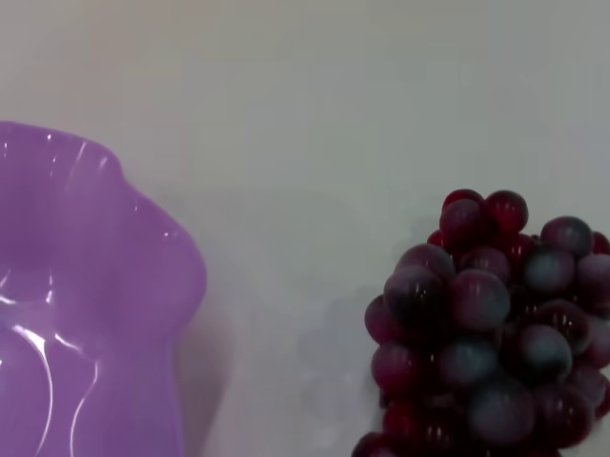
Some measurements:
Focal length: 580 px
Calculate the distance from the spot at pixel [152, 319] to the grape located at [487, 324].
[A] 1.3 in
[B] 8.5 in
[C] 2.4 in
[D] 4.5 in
D
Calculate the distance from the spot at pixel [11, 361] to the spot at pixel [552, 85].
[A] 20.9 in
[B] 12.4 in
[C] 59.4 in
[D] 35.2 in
B
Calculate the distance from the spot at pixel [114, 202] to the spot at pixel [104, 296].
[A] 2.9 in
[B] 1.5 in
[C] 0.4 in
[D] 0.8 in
B
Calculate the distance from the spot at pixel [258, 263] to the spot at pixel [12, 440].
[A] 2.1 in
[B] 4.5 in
B
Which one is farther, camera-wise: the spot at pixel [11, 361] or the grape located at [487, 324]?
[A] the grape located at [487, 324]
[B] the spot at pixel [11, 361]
B
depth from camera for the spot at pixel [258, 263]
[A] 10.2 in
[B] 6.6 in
A
